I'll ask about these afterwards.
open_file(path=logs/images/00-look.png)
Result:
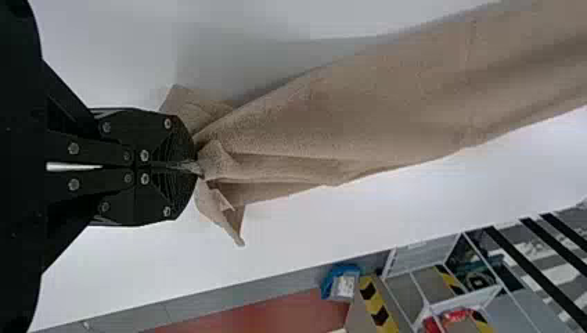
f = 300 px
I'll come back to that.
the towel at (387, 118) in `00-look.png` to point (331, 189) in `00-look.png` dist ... 12.4 centimeters
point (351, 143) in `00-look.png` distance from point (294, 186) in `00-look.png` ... 8.4 centimeters
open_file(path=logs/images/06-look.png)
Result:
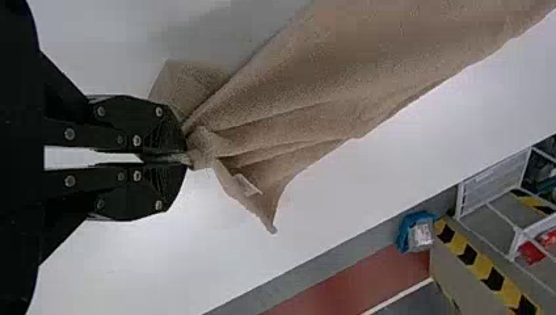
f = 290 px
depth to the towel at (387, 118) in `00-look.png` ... 34.1 centimeters
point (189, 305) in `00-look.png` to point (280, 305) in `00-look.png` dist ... 65.7 centimeters
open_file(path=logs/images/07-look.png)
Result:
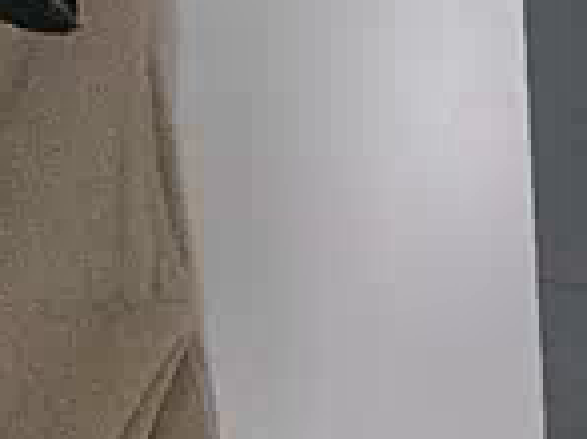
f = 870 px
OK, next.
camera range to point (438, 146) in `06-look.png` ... 40.9 centimeters
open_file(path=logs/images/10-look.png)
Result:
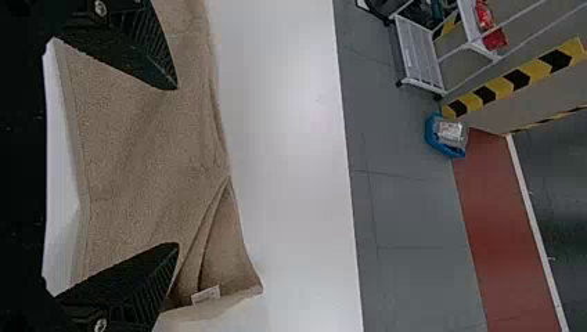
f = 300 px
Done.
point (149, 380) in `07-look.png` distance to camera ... 36.0 centimeters
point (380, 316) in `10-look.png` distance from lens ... 141.9 centimeters
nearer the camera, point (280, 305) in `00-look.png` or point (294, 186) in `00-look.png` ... point (294, 186) in `00-look.png`
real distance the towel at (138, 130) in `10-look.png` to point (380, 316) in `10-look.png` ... 143.8 centimeters
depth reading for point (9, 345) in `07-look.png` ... 35.1 centimeters
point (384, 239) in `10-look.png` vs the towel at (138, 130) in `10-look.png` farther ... point (384, 239) in `10-look.png`
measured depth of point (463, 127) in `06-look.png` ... 40.5 centimeters
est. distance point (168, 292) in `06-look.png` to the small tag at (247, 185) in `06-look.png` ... 22.5 centimeters
